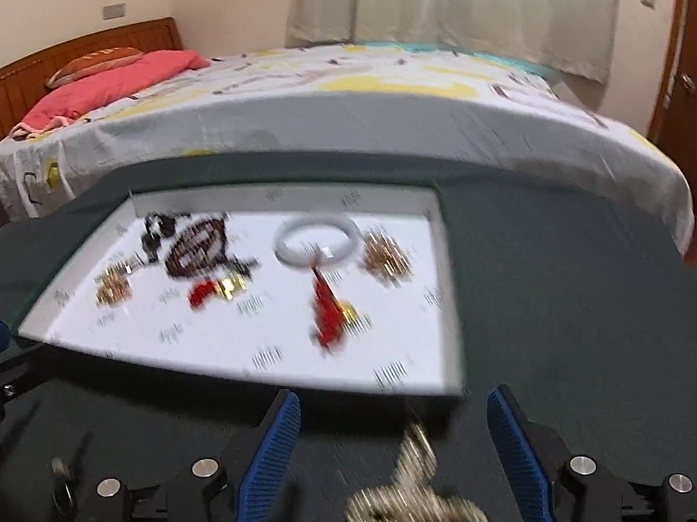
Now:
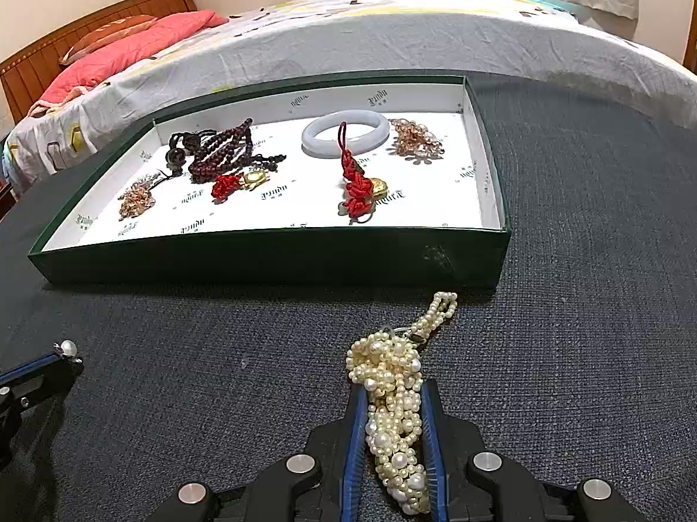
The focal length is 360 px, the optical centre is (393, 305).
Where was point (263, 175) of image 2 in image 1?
[238, 282]
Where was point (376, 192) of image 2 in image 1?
[347, 321]
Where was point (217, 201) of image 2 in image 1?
[194, 307]
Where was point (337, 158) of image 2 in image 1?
[310, 274]
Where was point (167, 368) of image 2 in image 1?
[160, 482]
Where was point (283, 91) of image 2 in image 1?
[258, 182]
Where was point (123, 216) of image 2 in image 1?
[101, 301]
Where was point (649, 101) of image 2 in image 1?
[614, 185]
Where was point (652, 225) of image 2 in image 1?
[604, 342]
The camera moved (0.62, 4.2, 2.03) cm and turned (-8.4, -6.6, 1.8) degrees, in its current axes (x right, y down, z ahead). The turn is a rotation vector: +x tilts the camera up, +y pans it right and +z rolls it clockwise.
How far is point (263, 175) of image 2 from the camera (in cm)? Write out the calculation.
Same point in image 1: (238, 282)
Lens distortion: too large to triangulate
Depth by eye ≈ 22.2 cm
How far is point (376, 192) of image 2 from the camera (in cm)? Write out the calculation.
Same point in image 1: (347, 321)
Lens distortion: small
Corrected for the turn = (347, 321) rotated by (8.4, 6.6, -1.8) degrees = (388, 269)
Shift in y = 269 - 192 = 77 px
Pixels from centre = 269 - 305 = -36 px
Depth = (focal length · move down - pixels from centre · move ahead) / shift = (360 · 4.2 - (-36) · 2.03) / 77 = (1512 - (-73.08)) / 77 = 1585.08 / 77 = 20.6 cm
